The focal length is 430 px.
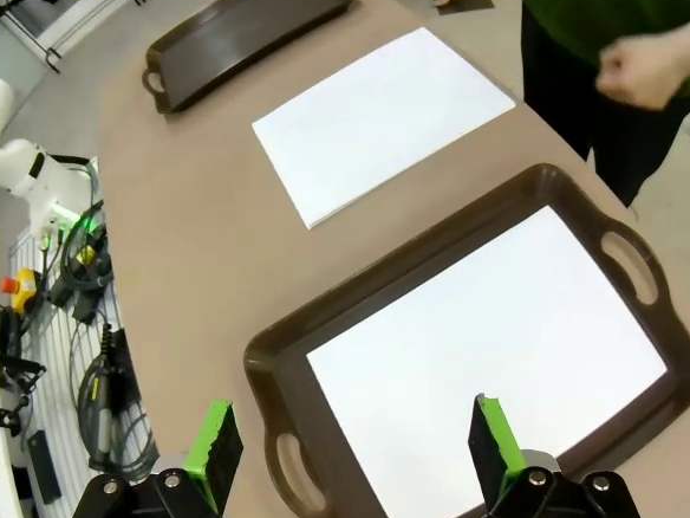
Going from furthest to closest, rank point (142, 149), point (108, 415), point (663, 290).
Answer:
1. point (142, 149)
2. point (108, 415)
3. point (663, 290)

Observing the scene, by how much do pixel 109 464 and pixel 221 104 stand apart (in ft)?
2.063

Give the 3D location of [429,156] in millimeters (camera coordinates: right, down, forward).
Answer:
(98, -120, 482)

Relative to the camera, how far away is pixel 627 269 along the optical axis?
352mm

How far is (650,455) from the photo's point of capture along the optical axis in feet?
0.942

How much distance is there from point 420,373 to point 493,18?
6.157ft

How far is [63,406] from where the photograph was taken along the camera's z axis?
0.699 meters

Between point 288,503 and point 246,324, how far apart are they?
0.670 ft

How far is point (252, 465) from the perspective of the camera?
1.327ft

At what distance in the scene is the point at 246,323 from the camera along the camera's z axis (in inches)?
18.58

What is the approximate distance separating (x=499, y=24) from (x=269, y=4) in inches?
53.75

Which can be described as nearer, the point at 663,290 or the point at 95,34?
the point at 663,290

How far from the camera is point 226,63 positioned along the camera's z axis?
26.96 inches

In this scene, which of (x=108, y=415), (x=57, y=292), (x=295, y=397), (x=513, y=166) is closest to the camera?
(x=295, y=397)

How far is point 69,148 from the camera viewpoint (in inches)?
100.77

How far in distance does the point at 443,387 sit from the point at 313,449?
0.459ft

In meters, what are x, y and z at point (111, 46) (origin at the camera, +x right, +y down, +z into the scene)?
(-2.062, -1.898, 3.060)

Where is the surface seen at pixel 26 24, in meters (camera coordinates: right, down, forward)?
(-3.340, -2.510, 3.068)

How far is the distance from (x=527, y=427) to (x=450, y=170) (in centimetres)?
28.4

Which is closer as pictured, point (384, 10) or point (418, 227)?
point (418, 227)

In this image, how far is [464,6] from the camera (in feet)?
5.773

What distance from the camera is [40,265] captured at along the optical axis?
2.787 feet
